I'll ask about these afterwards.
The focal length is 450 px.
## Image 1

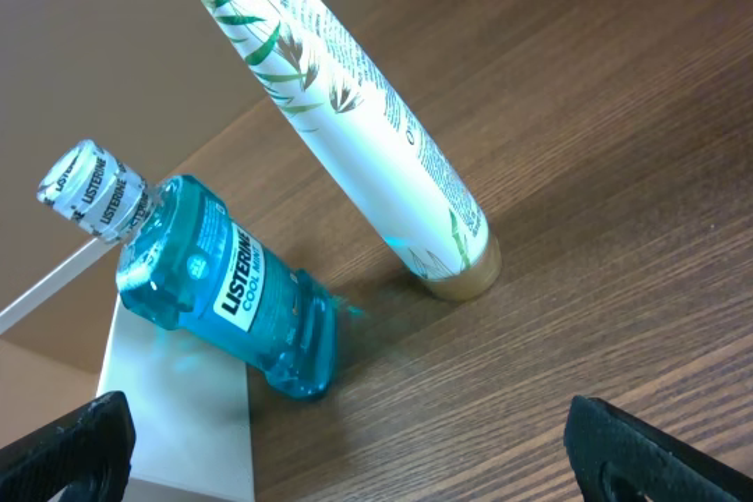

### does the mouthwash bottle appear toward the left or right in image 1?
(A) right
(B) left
(B) left

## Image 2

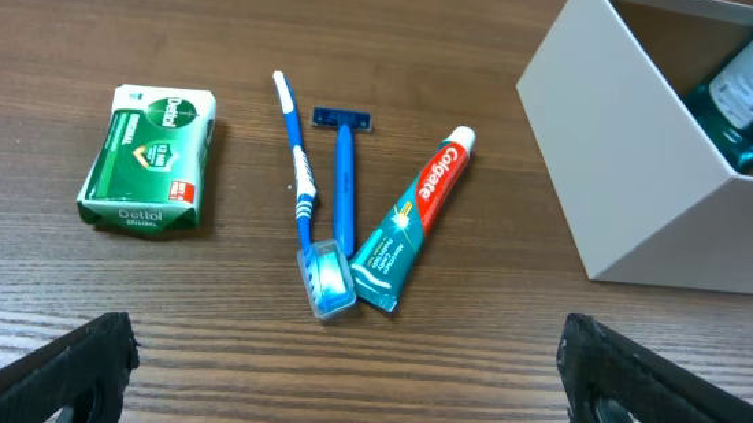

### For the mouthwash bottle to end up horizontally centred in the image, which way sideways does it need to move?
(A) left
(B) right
(A) left

